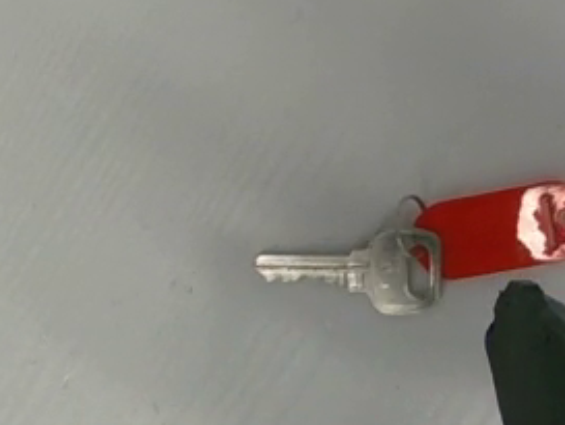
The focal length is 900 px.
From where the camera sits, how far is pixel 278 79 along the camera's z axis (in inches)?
10.33

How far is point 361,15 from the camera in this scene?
0.259 meters

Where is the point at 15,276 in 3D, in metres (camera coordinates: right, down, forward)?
(-0.083, 0.020, 0.274)

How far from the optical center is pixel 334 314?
260 millimetres

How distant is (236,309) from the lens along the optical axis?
0.264 meters

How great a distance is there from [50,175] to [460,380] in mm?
136

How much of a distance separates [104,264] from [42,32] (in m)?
0.075

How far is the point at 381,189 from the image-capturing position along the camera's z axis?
258 millimetres

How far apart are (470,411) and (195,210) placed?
0.319 feet

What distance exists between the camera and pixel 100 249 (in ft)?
0.886

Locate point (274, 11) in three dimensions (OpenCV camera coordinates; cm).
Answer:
(-0.3, -5.9, 26.3)

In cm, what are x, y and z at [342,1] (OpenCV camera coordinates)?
(1.7, -6.1, 26.0)

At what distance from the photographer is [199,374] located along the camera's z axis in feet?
0.871

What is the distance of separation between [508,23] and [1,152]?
157 millimetres

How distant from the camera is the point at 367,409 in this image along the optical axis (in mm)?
258

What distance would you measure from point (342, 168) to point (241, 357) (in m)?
0.063

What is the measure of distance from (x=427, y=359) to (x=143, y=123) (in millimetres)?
108

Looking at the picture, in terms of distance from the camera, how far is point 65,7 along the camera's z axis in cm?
27.2
